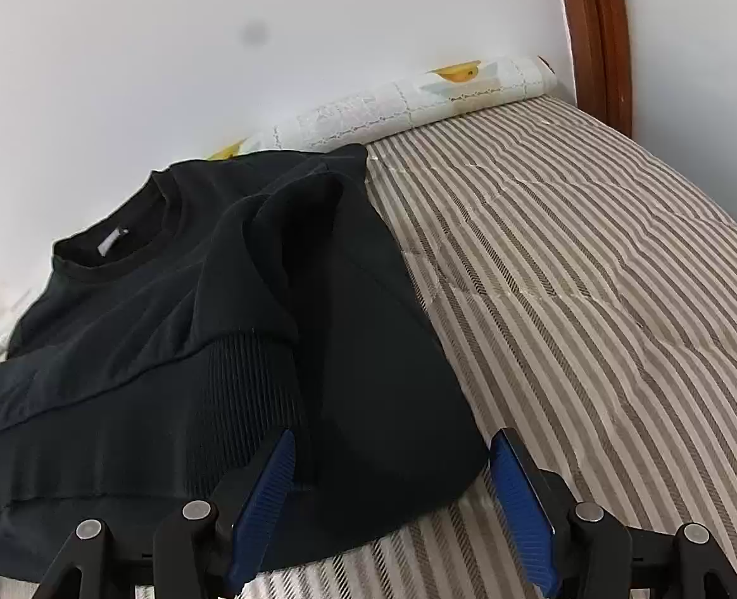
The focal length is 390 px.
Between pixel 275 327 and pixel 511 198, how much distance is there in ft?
0.613

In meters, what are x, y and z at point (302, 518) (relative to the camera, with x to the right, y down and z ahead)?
(-0.023, 0.074, 0.118)

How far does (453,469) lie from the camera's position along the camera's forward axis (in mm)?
119

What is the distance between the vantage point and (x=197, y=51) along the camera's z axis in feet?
1.008

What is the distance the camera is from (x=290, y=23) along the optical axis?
31.0 centimetres

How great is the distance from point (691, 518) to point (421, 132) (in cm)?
36.6

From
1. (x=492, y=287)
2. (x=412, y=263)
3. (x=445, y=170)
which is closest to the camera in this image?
(x=492, y=287)

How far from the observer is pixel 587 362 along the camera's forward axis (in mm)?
153

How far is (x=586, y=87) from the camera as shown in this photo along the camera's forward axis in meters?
0.372

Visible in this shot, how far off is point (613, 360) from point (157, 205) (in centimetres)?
40.5

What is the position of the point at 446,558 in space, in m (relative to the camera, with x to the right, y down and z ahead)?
(0.028, 0.094, 0.118)

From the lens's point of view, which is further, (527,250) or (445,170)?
(445,170)

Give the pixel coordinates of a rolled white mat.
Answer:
(417, 100)

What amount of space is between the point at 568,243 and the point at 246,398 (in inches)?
7.41

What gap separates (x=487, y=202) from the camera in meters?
0.251

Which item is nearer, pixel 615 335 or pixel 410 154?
pixel 615 335

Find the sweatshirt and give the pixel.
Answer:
(183, 347)

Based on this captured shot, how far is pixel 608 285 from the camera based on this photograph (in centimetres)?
17.6

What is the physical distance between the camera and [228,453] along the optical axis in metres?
0.116
